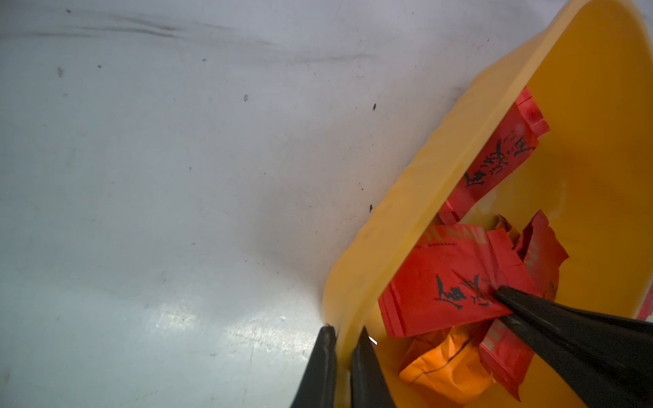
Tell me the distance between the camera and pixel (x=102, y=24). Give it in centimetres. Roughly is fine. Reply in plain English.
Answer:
Measured from the camera, pixel (x=102, y=24) is 10 centimetres away.
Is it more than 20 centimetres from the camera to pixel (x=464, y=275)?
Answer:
No.
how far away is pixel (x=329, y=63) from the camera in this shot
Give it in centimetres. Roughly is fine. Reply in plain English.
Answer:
Relative to the camera, pixel (x=329, y=63) sits at a depth of 13 centimetres.
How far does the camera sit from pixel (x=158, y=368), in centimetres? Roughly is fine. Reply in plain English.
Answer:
By my estimate, pixel (x=158, y=368) is 11 centimetres from the camera.
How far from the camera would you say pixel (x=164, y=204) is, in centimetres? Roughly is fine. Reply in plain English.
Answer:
Looking through the camera, pixel (x=164, y=204) is about 11 centimetres away.
